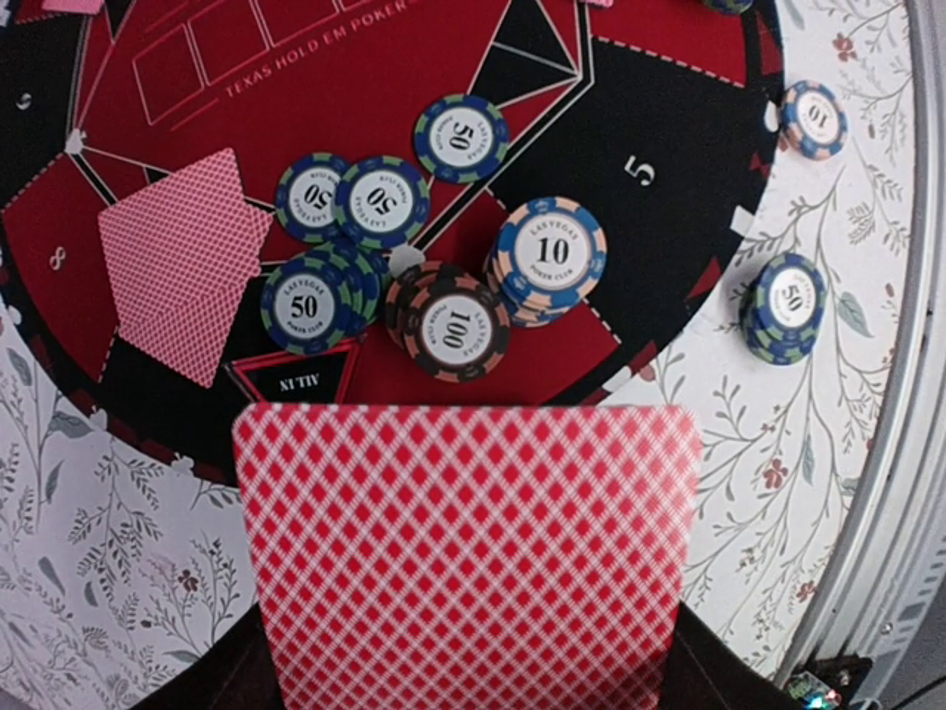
The physical width of the stacked poker chips located at (550,255) comes out to 4 centimeters.
The camera sees the playing card located at (466,555) at a depth of 6 centimeters.
The mat located at (651,104) lies at roughly 20 centimeters from the camera.
